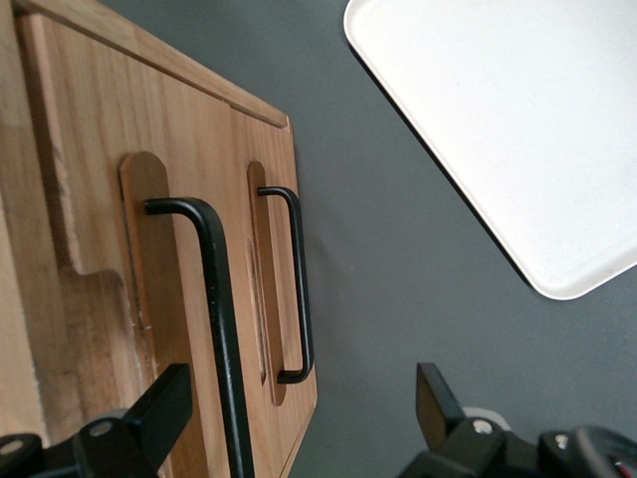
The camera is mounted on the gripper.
[request] Going by depth from the camera, is the spot at column 386, row 98 the nearer one relative to the spot at column 39, row 252? Write 1 for yes and 0 for no.
[reply] 0
[request] Length of the straight line joining the spot at column 386, row 98 and the spot at column 621, row 306? Roughly is fine.
[reply] 13 inches.
[request] is the camera less than 10 inches away from the spot at column 328, row 344
Write 1 for yes and 0 for no.
[reply] 0
[request] I'd like the distance from the camera to the spot at column 229, row 325. Roughly is fine.
[reply] 7 inches.
[request] What's the camera depth reading for the spot at column 621, row 306? Roughly is fine.
[reply] 15 inches.
